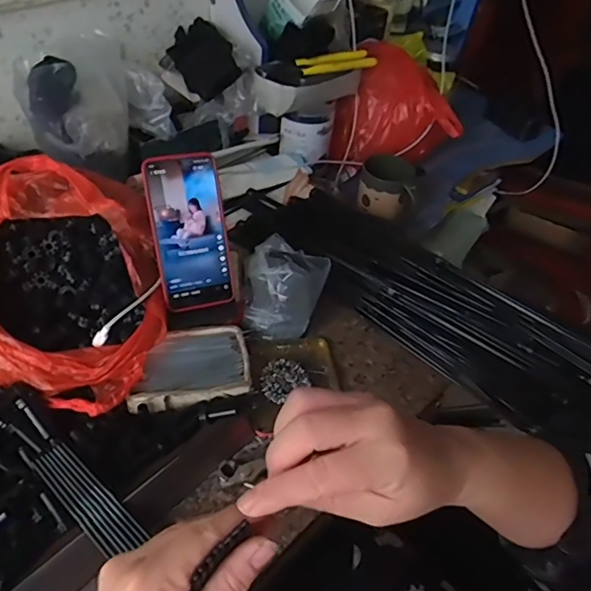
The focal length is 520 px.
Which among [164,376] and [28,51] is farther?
[28,51]

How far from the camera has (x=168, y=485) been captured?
1.597ft

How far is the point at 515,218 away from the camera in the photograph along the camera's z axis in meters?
1.484

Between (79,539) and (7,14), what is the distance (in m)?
0.637

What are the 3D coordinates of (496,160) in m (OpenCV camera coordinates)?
(0.466, -0.313, 1.217)

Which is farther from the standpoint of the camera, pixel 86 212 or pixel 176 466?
pixel 86 212

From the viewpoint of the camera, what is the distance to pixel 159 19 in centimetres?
82.0

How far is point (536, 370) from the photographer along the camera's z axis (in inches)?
23.27

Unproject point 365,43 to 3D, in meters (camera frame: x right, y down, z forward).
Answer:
(0.130, -0.465, 0.963)

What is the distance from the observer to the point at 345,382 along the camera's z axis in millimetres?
599

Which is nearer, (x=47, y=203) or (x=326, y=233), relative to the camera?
(x=47, y=203)

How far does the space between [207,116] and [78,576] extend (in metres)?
0.654

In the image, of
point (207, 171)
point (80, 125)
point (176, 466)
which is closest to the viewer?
point (176, 466)

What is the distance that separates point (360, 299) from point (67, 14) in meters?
0.562

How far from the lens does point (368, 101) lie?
3.028 feet

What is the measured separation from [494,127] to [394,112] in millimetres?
392

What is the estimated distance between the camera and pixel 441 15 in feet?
3.705

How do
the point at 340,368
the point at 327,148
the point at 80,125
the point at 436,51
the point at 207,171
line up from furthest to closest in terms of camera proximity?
the point at 436,51 → the point at 327,148 → the point at 80,125 → the point at 340,368 → the point at 207,171

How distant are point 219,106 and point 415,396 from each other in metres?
0.551

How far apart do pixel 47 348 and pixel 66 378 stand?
0.161ft

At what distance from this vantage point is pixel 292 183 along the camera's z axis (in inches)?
34.11

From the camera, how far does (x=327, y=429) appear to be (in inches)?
10.34

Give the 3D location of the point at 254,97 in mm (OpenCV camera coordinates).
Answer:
(-65, -316, 834)
